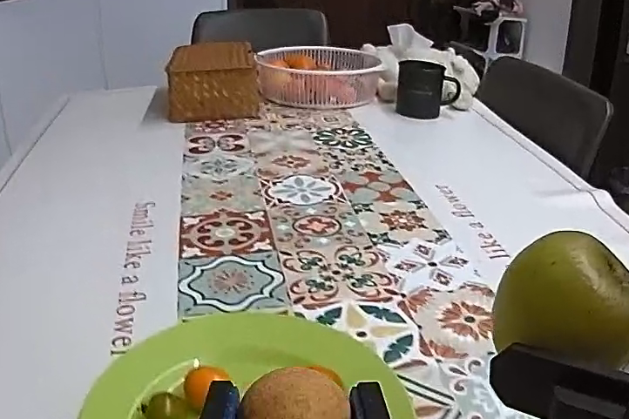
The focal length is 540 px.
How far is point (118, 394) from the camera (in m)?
0.349
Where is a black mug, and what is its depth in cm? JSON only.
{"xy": [422, 80], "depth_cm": 89.6}
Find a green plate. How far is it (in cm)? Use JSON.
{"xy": [244, 344], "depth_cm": 40.1}
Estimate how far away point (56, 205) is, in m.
0.630
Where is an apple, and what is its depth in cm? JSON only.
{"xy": [568, 296], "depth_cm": 12.5}
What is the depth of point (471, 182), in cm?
69.7
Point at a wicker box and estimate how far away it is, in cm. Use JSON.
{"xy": [210, 77], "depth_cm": 85.6}
